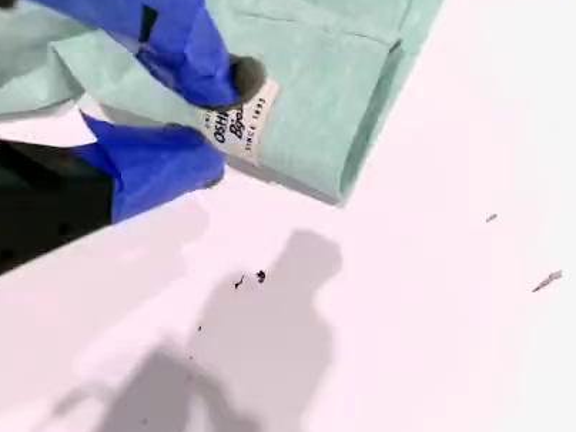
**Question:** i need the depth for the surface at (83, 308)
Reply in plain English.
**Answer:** In camera coordinates, the surface at (83, 308) has a depth of 18.6 cm.

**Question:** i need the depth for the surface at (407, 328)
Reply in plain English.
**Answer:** In camera coordinates, the surface at (407, 328) has a depth of 14.8 cm.

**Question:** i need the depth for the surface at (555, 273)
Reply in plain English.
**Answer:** In camera coordinates, the surface at (555, 273) has a depth of 13.8 cm.

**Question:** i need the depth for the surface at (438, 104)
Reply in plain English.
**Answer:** In camera coordinates, the surface at (438, 104) has a depth of 15.1 cm.

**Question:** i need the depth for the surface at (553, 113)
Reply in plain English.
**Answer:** In camera coordinates, the surface at (553, 113) has a depth of 14.0 cm.

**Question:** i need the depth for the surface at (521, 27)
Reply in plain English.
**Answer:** In camera coordinates, the surface at (521, 27) has a depth of 14.7 cm.

